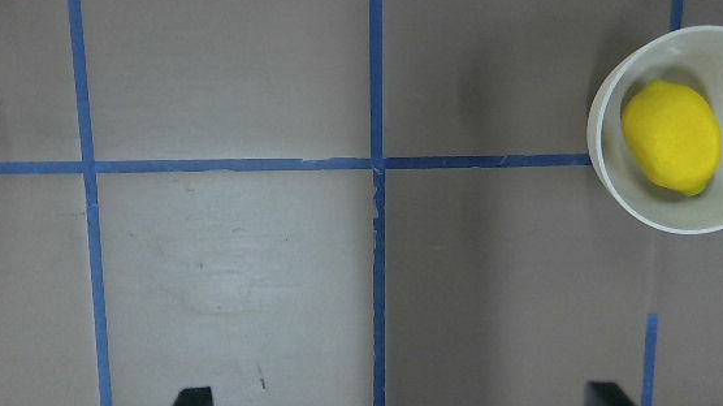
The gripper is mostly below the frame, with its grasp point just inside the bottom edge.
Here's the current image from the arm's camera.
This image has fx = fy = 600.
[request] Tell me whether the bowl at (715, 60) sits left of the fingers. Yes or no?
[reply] No.
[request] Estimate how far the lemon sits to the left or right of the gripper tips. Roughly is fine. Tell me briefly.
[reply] About 226 mm to the right.
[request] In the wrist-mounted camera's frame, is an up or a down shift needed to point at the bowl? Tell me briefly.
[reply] Looks like up.
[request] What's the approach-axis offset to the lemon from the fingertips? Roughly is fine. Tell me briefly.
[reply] It's 292 mm.
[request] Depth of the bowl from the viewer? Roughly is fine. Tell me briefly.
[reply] Looks like 461 mm.
